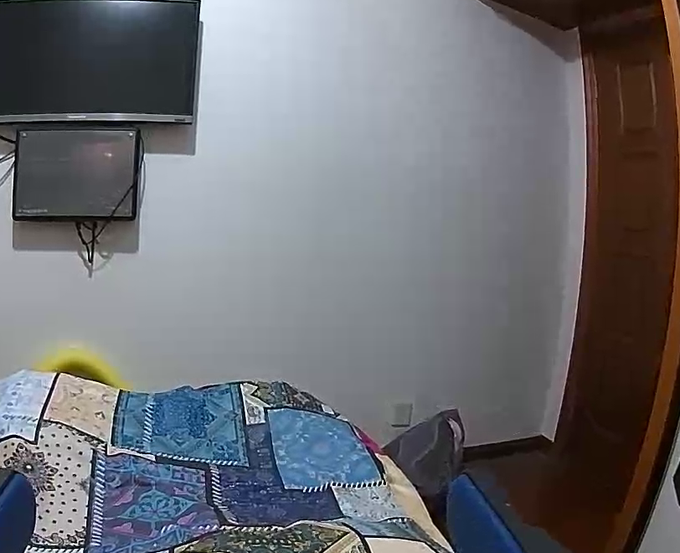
- How far from the camera would you say the TV at pixel 86,60 is? [cm] Reply in plain English.
- About 136 cm.
- Checking: how far is the wooden door at pixel 626,293 from my camera right now? [cm] Reply in plain English.
- Close to 191 cm.
- The spot at 27,142 — depth? [cm] Reply in plain English.
- It's roughly 131 cm from the lens.
- If you measured straight from the wooden door at pixel 626,293 to the TV at pixel 86,60 with a ruler, what would you get? [cm] Reply in plain English.
- roughly 216 cm
